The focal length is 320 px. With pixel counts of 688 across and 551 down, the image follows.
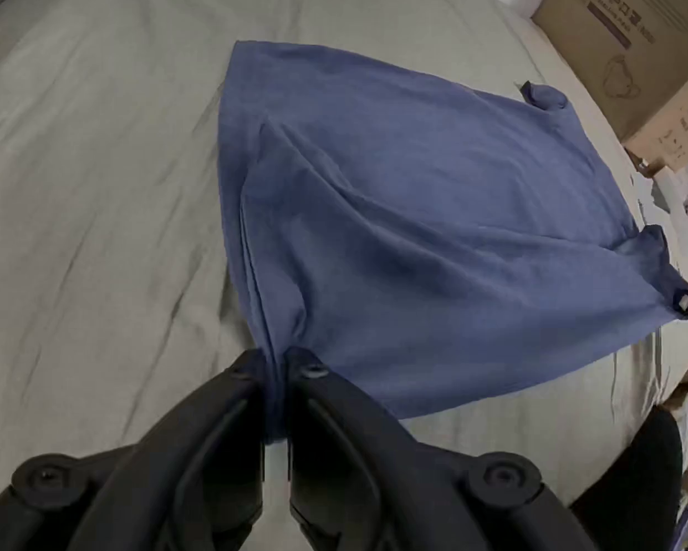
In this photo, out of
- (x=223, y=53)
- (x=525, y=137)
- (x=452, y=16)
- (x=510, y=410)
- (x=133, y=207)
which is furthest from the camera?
(x=452, y=16)

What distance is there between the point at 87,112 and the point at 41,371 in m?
0.219

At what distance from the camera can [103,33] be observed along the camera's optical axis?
20.9 cm

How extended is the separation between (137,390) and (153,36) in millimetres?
350

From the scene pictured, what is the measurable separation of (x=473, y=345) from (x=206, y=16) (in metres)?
0.431

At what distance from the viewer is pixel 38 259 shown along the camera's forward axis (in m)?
0.146

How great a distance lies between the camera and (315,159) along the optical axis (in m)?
0.200

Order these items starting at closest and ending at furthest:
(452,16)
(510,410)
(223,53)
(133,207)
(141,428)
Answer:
(141,428)
(133,207)
(510,410)
(223,53)
(452,16)

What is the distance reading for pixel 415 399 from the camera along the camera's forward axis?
0.182 m

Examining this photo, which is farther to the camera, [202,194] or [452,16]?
[452,16]

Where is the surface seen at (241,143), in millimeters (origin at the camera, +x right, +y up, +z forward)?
(-73, 95, 206)

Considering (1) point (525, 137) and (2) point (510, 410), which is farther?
(1) point (525, 137)

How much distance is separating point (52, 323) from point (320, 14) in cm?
45.6

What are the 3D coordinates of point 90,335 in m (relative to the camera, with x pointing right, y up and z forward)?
(-0.153, -0.045, 0.152)

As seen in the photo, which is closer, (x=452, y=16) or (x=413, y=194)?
(x=413, y=194)

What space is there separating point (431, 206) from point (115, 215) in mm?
228

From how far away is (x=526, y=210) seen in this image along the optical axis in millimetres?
267

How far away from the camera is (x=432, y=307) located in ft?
0.658

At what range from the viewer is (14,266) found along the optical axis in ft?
0.449

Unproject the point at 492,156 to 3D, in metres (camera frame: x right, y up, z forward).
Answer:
(0.150, 0.108, 0.278)

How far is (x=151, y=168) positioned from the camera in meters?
0.192

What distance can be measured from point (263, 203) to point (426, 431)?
0.577 ft

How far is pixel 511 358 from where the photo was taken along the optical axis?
0.212 m
